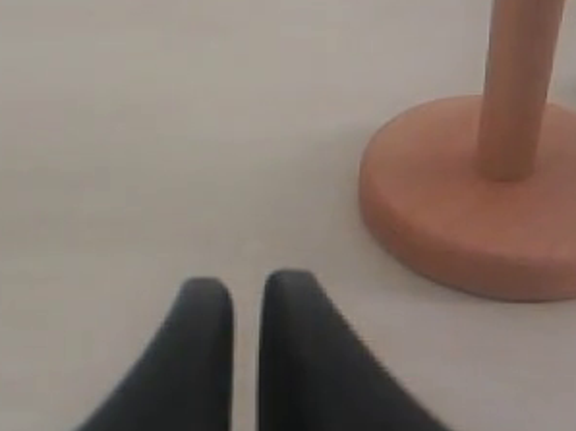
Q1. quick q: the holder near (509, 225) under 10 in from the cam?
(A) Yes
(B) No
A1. B

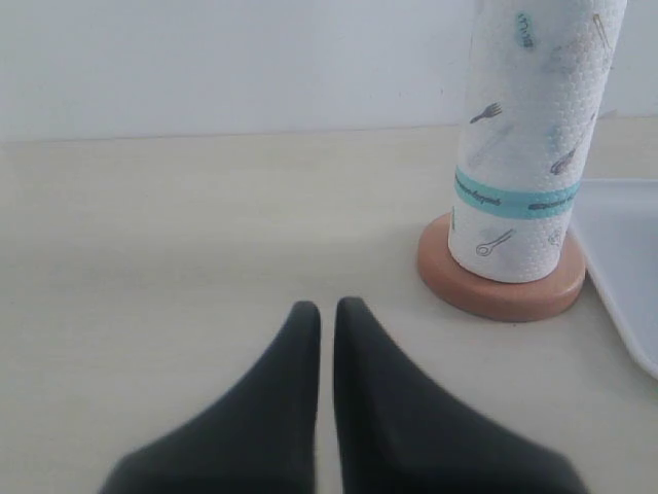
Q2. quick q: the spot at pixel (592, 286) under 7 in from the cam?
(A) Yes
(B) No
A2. B

